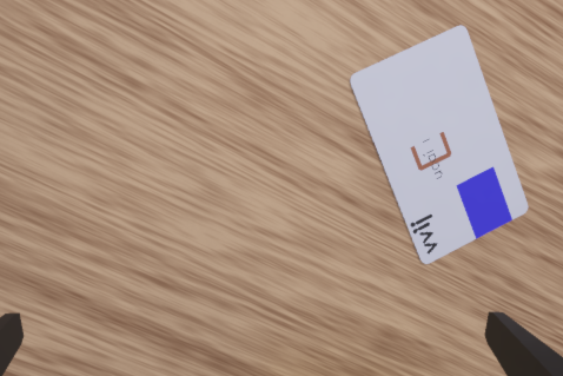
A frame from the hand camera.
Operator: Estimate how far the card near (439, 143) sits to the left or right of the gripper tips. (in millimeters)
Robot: Close to 77 mm to the right.
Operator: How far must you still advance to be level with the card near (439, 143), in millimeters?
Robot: 91 mm along the approach axis.
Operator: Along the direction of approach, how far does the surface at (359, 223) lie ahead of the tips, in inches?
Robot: 3.1 in.
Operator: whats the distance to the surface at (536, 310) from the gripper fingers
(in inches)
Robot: Approximately 6.4 in.
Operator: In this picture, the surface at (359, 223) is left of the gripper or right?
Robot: right
